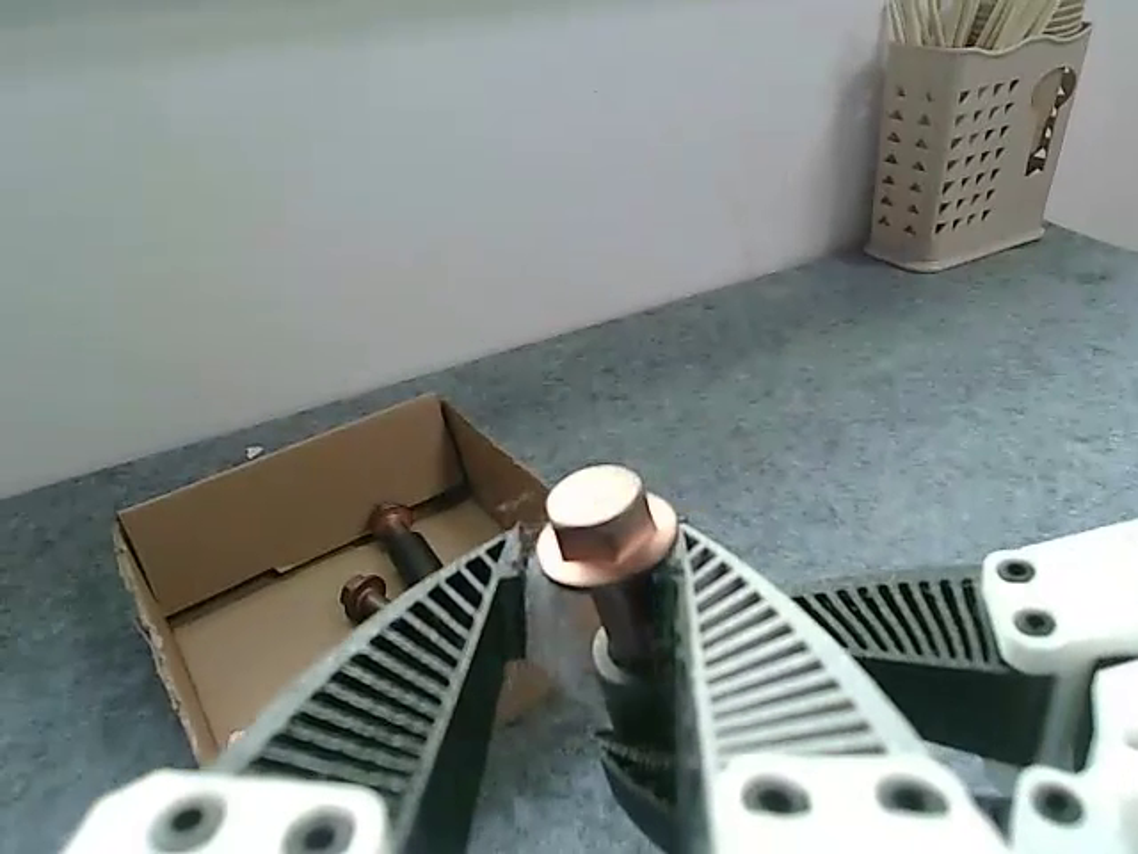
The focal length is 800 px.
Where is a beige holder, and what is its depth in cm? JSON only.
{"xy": [971, 152], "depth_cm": 57.9}
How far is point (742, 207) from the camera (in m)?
0.600
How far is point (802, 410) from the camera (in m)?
0.465
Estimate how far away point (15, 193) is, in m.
0.387
